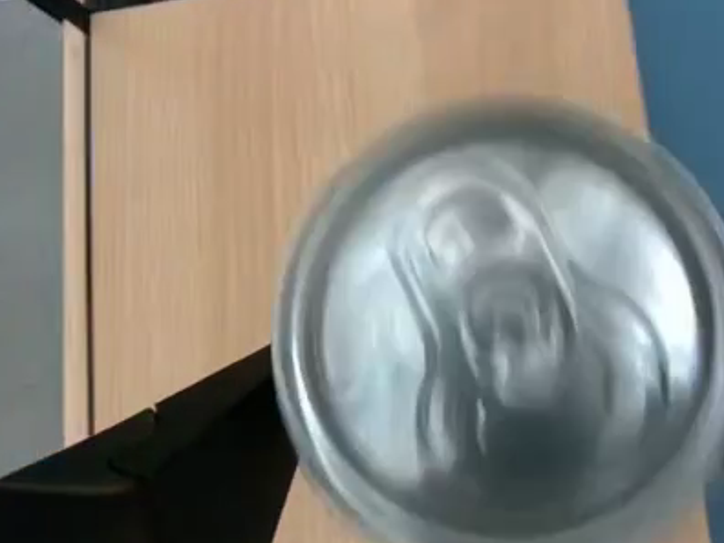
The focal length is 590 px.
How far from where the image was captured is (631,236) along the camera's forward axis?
7.7 centimetres

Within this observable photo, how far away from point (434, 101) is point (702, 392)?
15.2 cm

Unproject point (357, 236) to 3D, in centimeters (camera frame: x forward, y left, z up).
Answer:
(8.8, 0.0, 0.5)

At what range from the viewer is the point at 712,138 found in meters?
0.216

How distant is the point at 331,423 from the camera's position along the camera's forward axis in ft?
0.274

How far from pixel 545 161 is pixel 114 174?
0.191m

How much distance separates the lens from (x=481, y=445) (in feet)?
0.255

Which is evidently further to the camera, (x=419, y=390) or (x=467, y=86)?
(x=467, y=86)

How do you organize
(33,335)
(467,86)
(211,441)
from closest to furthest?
(211,441) → (467,86) → (33,335)

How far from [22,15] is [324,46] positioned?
56.63 inches

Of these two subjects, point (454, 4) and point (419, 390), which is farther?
point (454, 4)

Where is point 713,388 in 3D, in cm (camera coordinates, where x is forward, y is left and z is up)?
(7.2, -4.6, -1.6)

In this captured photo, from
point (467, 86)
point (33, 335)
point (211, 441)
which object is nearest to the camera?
point (211, 441)

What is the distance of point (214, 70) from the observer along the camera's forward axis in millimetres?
226

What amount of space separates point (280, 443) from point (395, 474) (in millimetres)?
22

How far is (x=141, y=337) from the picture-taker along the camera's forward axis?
221 millimetres

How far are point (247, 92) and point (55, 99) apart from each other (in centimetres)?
129.7

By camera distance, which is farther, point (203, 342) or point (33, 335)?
point (33, 335)

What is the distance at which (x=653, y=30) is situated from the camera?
22.7 cm

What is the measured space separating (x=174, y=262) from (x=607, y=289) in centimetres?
17.4

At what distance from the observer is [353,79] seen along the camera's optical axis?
0.212m

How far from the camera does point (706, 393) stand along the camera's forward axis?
7.2cm

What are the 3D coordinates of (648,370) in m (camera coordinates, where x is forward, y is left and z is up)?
(0.074, -0.038, -0.013)
